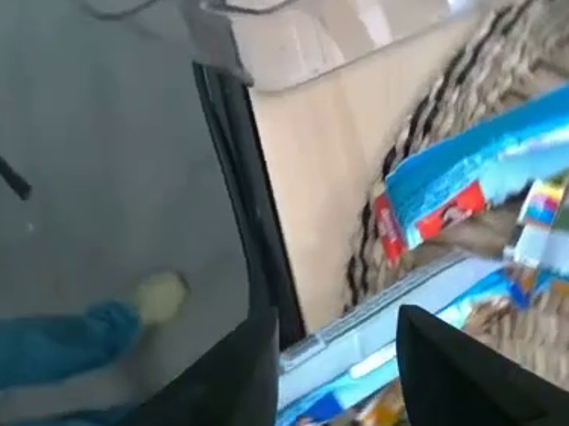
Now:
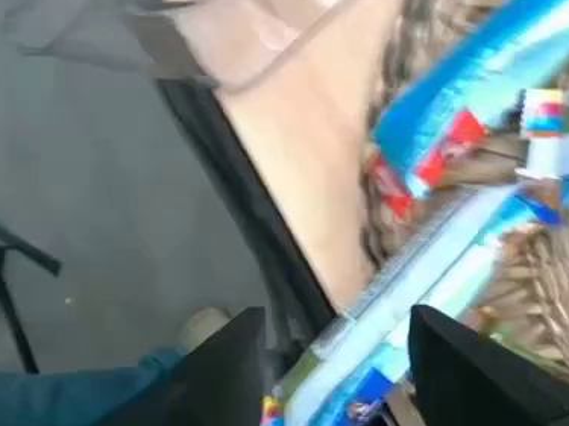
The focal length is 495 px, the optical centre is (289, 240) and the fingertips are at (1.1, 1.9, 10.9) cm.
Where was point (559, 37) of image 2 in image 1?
out of view
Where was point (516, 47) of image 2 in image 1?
[536, 142]
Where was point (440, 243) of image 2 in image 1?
[422, 295]
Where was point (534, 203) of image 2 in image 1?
[512, 284]
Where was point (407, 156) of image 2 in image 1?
[413, 209]
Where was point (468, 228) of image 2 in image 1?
[449, 289]
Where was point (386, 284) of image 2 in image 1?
[362, 318]
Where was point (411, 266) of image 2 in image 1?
[390, 308]
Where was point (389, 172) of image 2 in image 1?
[392, 216]
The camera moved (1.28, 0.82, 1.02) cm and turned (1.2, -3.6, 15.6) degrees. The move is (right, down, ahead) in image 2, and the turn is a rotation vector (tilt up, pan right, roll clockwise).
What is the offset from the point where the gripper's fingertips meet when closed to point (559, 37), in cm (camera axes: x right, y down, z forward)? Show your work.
Same point in image 1: out of view, so can't triangulate
Estimated depth ≈ 16.4 cm
Right of the camera = (x − centre x) × depth / focal length = (559 − 289) × 16.4 / 495 = 8.9 cm
Down from the camera = (y − centre y) × depth / focal length = (37 − 240) × 16.4 / 495 = -6.7 cm
From the fingertips = (right, down, depth) − fingertips = (8.9, -6.7, 16.4) − (1.1, 1.9, 10.9) = (7.8, -8.6, 5.5) cm
If I closed now, would that point be between the fingertips? no
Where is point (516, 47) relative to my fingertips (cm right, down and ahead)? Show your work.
Same point in image 1: (536, 142)
Lens distortion: small
Corrected for the turn = (536, 142) rotated by (-1.2, 3.6, -15.6) degrees = (539, 81)
Disparity in y = 81 − 47 = 34 px
Pixels from centre = 81 − 240 = -159 px
Depth = (focal length × move down − pixels from centre × move ahead) / disparity = (495 × 0.82 − (-159) × 1.02) / 34 = (405.9 − (-162.18)) / 34 = 568.08 / 34 = 16.7 cm
Right of the camera = (x − centre x) × depth / focal length = (516 − 289) × 16.7 / 495 = 7.7 cm
Down from the camera = (y − centre y) × depth / focal length = (47 − 240) × 16.7 / 495 = -6.5 cm
From the fingertips = (right, down, depth) − fingertips = (7.7, -6.5, 16.7) − (1.1, 1.9, 10.9) = (6.6, -8.4, 5.8) cm
If I closed now, would that point be between the fingertips? no
